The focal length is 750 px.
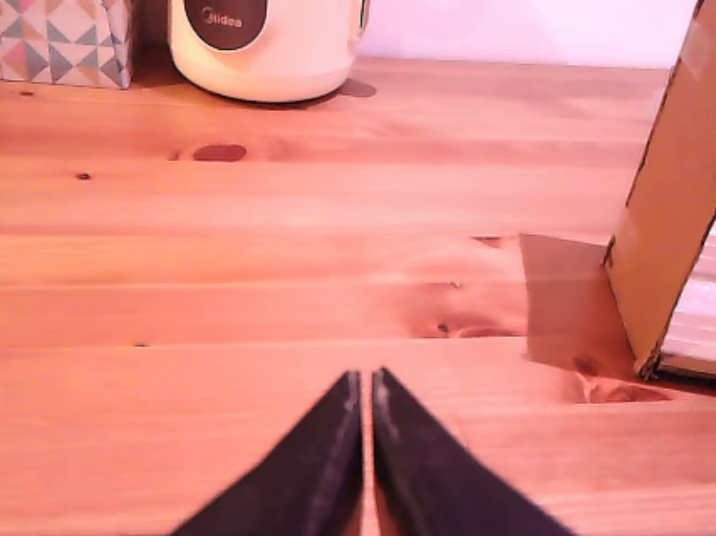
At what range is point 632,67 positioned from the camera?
777 mm

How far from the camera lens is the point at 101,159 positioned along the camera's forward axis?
18.61 inches

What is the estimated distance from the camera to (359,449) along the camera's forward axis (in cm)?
10.9

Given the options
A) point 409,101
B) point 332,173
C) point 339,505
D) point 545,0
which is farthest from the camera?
point 545,0

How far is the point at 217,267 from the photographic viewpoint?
391mm

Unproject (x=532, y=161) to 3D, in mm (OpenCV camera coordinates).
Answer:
(124, -76, 538)

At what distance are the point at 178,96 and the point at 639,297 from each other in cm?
36.6

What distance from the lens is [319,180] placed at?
18.96 inches

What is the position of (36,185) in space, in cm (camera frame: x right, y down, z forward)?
(-18.9, -4.9, 43.8)

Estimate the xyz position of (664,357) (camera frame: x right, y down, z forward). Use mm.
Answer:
(140, 41, 355)

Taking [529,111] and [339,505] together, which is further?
[529,111]

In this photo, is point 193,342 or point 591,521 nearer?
point 591,521

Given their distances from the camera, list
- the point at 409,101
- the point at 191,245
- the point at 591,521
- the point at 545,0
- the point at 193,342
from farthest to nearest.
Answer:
the point at 545,0 > the point at 409,101 > the point at 191,245 > the point at 193,342 > the point at 591,521

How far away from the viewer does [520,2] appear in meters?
0.715

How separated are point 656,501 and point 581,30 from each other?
0.560 meters

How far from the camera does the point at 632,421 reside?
331mm

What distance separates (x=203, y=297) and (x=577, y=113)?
0.391 m

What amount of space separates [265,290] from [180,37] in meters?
0.269

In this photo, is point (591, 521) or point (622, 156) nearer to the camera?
point (591, 521)

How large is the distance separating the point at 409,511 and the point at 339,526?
0.035 feet

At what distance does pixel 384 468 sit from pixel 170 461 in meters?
0.203

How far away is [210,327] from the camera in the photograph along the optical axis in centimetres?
35.1

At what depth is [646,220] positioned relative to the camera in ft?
1.241
